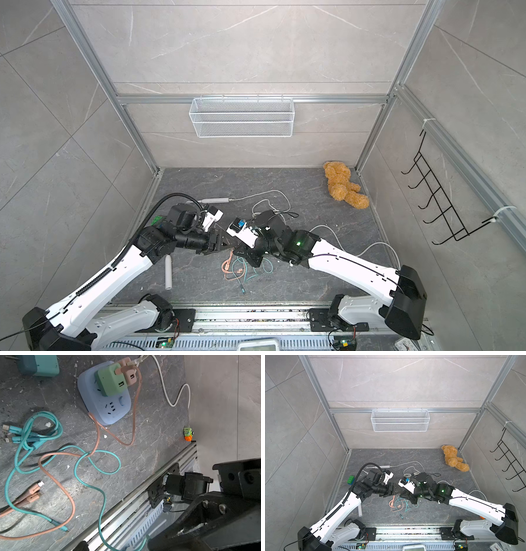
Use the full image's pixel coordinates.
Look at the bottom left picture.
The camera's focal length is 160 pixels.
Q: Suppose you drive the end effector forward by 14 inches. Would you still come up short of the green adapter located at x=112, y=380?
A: no
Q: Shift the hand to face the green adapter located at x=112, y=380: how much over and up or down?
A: Just 1.8 inches to the left and 3.3 inches up.
